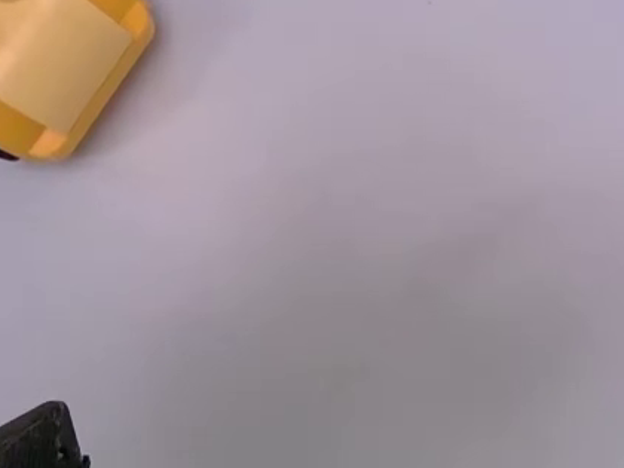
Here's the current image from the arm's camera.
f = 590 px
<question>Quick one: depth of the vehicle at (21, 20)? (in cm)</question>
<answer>14.0 cm</answer>
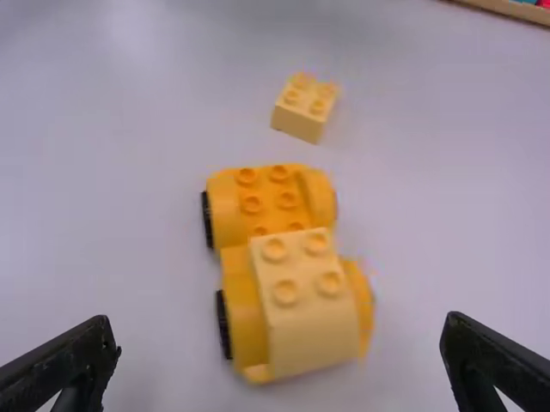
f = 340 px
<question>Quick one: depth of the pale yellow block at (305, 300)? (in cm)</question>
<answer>11.5 cm</answer>
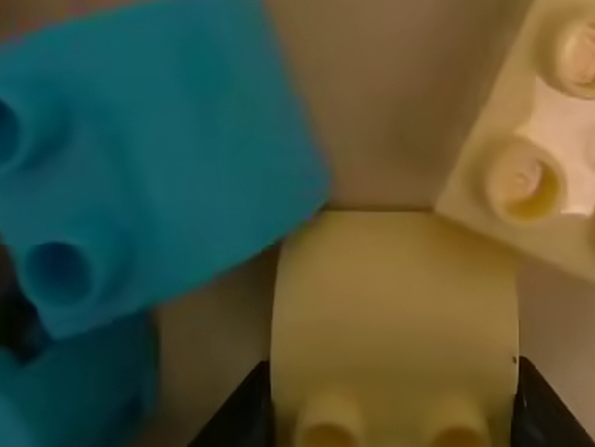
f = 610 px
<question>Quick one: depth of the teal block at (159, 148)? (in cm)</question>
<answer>6.8 cm</answer>
